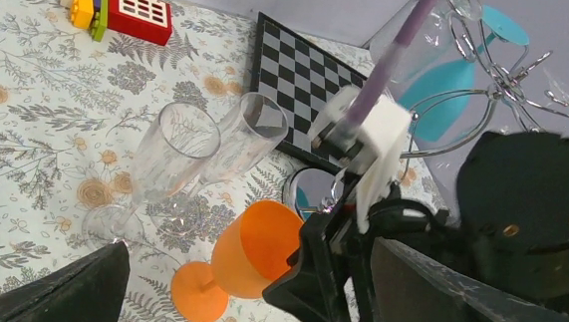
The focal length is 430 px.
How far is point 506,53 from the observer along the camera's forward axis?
0.543m

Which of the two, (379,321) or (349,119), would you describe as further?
(379,321)

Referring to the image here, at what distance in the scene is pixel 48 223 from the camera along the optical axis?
430mm

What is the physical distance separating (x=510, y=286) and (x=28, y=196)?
1.454 feet

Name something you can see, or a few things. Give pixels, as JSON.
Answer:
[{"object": "wine glass rack", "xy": [516, 86]}, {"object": "clear glasses", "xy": [175, 156]}]

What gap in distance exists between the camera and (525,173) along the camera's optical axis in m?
0.179

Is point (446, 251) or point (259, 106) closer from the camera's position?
point (446, 251)

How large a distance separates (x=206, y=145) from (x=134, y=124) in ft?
0.852

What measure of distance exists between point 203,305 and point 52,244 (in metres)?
0.179

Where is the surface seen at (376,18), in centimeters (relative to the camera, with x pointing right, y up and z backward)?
(20.9, 32.6, -102.9)

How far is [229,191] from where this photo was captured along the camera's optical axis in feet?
1.970

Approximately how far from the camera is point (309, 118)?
759 millimetres

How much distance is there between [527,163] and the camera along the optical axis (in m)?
0.181

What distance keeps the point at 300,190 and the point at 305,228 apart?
1.332ft

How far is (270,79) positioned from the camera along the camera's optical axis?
0.752 meters

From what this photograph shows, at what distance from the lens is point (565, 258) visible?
0.556 ft

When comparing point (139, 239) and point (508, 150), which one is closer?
point (508, 150)

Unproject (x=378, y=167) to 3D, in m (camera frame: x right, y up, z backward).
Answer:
(0.050, -0.004, -0.236)
